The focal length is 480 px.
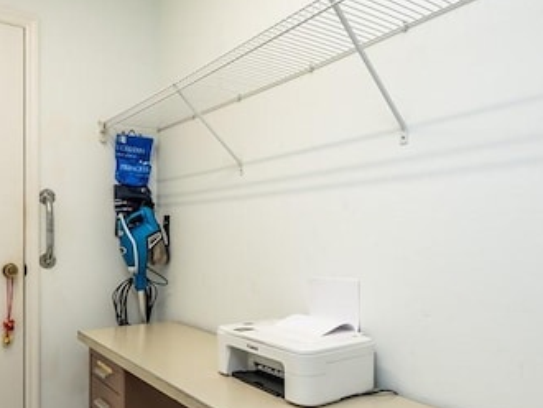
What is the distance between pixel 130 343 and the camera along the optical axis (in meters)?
2.02

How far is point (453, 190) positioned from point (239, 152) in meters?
1.09

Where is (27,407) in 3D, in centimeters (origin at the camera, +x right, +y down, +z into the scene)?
(-129, 107, 237)

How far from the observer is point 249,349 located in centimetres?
146

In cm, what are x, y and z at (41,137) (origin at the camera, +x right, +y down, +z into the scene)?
(-122, -35, 253)

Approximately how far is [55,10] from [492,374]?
8.83 feet

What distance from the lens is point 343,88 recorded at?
5.64ft

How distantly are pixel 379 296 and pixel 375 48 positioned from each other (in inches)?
31.5

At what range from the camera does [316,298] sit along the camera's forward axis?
1.73m

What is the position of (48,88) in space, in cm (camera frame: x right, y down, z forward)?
(-120, -61, 258)

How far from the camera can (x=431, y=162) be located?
143cm

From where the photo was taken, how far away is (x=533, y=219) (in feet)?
3.93

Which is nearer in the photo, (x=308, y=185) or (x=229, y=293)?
(x=308, y=185)

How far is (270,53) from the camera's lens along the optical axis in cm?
185

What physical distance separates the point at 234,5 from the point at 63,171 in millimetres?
1242

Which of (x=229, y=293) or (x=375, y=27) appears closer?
(x=375, y=27)

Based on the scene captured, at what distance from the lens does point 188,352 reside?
1868 mm

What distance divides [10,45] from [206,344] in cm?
183

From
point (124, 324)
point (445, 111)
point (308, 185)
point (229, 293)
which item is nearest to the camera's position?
point (445, 111)

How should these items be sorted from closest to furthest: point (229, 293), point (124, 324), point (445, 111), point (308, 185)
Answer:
1. point (445, 111)
2. point (308, 185)
3. point (229, 293)
4. point (124, 324)

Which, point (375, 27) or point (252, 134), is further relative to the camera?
point (252, 134)

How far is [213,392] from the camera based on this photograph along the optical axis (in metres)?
1.39

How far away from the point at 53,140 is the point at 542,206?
231cm
